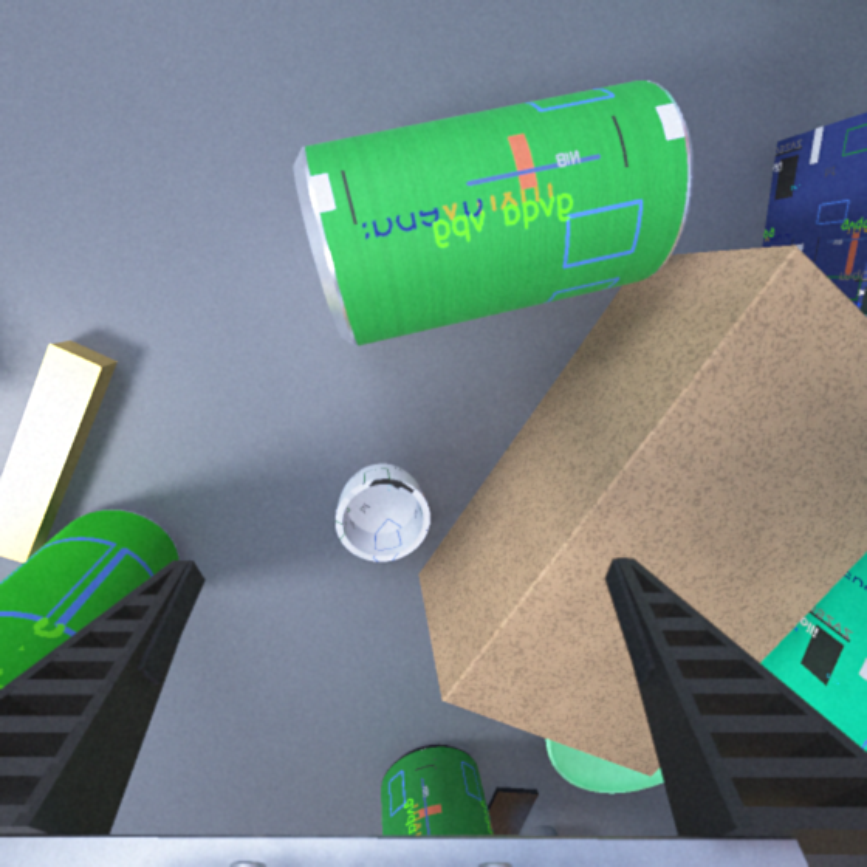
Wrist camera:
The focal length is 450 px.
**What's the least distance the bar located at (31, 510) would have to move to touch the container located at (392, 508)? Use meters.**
0.11 meters

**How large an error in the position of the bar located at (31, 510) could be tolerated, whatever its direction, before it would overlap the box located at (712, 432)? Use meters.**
0.17 meters

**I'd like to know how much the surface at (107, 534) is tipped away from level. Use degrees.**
90°

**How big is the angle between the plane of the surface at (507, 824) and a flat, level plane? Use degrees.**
0°

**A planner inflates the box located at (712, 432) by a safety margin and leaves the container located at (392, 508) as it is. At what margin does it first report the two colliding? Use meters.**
0.02 meters

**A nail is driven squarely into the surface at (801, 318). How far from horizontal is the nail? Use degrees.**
90°

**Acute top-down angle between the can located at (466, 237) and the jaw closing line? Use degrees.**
11°

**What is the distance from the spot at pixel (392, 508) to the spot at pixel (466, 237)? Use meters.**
0.14 meters

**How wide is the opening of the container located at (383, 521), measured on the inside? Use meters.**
0.04 meters

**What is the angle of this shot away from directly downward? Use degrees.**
21°

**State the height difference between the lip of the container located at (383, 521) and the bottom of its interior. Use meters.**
0.02 meters

